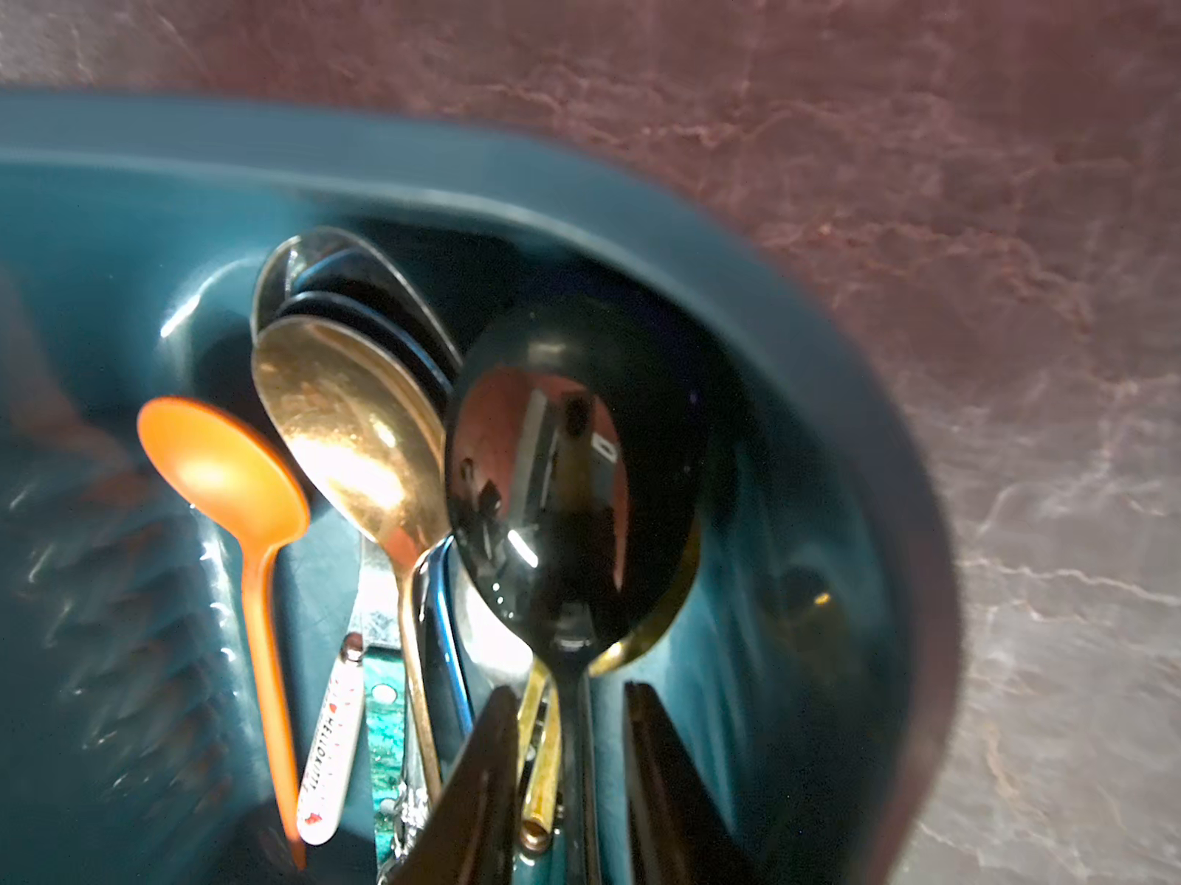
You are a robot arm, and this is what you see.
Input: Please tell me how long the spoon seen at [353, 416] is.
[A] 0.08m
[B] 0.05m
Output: [B]
